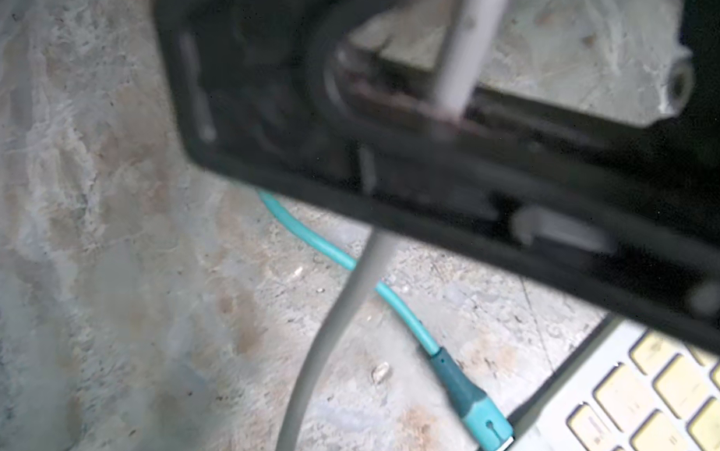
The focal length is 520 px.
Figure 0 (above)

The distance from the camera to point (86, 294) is 14.6 cm.
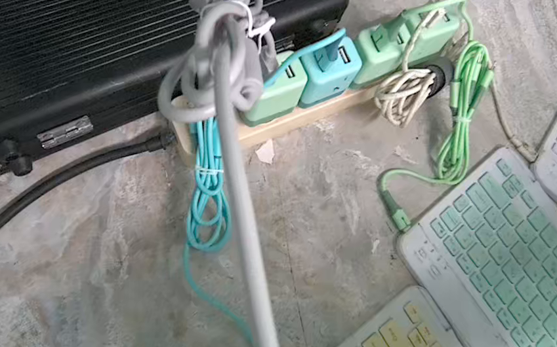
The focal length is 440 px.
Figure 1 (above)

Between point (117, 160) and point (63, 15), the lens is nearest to point (63, 15).
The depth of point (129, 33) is 29.3 cm.
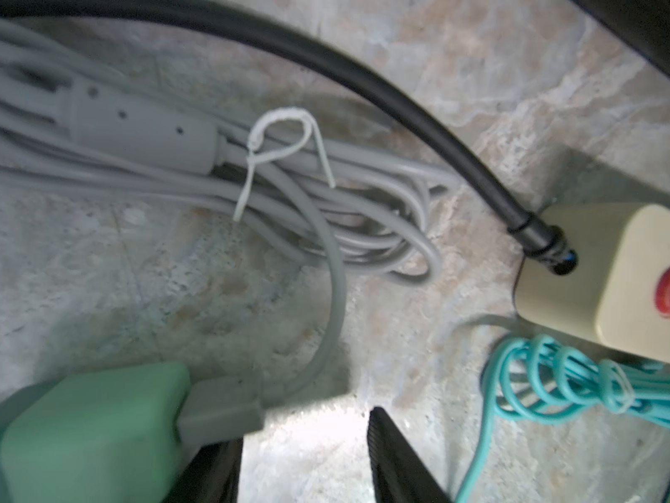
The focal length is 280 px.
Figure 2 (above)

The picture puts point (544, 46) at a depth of 11.6 cm.
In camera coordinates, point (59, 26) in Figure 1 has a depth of 28.3 cm.
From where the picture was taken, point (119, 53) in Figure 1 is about 28.7 cm away.
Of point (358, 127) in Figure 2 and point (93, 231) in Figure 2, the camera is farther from point (358, 127) in Figure 2.
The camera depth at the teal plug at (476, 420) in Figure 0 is 15.7 cm.
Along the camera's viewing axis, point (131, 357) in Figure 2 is 8.0 cm out.
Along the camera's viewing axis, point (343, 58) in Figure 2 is 8.5 cm out.
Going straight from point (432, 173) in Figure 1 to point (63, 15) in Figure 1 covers 30.5 cm.
